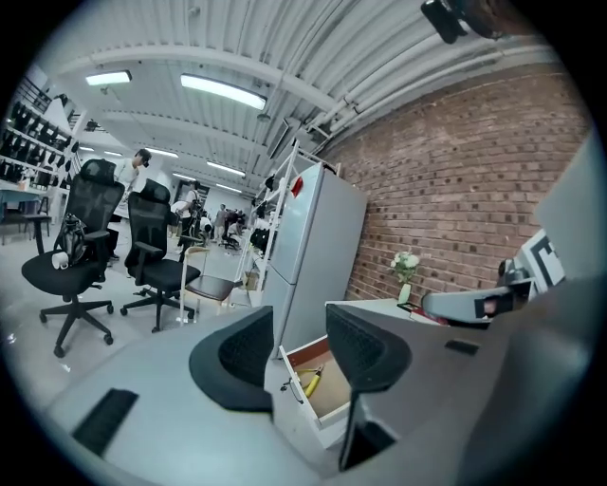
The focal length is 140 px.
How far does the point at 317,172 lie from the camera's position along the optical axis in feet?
3.007

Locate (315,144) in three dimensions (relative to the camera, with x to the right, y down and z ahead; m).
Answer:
(0.210, -1.591, 2.124)

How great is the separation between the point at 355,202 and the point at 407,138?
0.790 m

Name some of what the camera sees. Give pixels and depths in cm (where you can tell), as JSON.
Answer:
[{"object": "drawer", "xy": [295, 355], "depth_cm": 49.0}, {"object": "yellow-handled screwdriver", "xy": [313, 383]}]

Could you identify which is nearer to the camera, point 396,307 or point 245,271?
point 396,307

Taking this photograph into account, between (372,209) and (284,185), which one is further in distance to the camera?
(284,185)

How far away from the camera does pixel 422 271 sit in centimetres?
72.4

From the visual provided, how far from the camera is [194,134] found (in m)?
2.362

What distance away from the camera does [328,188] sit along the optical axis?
3.147 ft

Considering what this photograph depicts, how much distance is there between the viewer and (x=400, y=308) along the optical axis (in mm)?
636

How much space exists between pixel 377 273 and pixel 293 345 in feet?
2.765

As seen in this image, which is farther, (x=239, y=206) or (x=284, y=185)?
(x=239, y=206)

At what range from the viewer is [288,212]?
1.185m

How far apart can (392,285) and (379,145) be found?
133.2 cm

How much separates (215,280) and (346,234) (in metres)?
1.190

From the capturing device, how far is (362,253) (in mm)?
1177

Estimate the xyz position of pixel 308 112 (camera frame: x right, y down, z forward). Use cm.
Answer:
(9.1, -195.6, 176.1)

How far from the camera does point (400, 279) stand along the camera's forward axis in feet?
2.543
